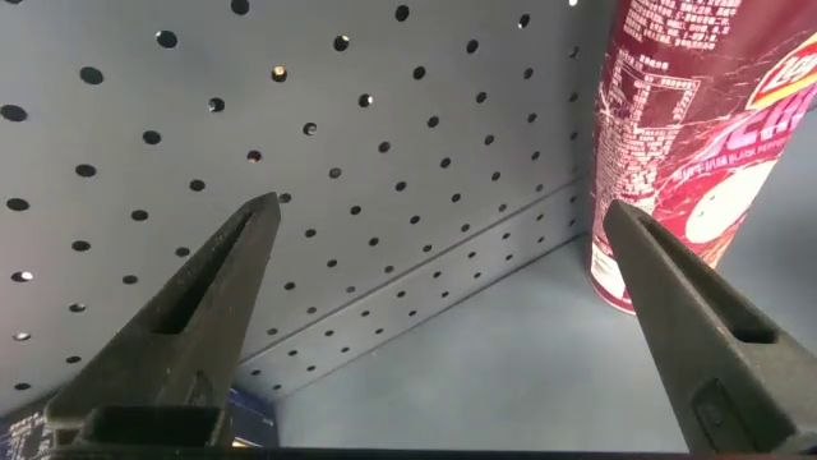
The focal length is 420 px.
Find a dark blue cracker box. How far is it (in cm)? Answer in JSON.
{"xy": [27, 440], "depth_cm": 18.3}
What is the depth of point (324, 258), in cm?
21.6
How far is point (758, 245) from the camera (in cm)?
25.7
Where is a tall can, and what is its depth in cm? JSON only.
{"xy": [707, 87], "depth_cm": 13.5}
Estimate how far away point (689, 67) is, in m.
0.130
